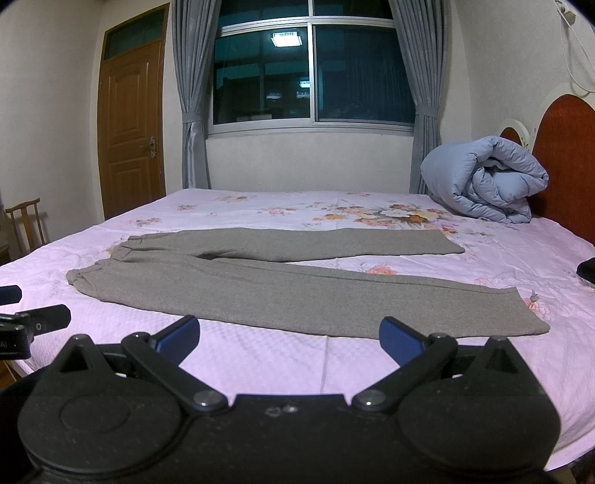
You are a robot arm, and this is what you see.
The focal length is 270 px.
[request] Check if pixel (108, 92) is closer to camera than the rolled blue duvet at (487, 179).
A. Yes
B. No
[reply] B. No
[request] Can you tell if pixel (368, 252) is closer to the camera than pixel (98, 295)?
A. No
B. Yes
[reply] A. No
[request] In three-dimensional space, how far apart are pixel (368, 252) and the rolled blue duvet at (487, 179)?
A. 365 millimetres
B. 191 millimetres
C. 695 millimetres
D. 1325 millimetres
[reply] C. 695 millimetres
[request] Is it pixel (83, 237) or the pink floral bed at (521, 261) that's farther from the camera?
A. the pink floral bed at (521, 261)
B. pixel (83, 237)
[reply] B. pixel (83, 237)
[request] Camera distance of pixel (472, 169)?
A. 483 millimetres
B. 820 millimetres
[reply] B. 820 millimetres
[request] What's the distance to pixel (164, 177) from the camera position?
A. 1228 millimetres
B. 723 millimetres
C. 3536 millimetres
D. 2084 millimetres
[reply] D. 2084 millimetres
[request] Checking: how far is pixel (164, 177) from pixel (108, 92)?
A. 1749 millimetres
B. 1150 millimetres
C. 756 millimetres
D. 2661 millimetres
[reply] B. 1150 millimetres
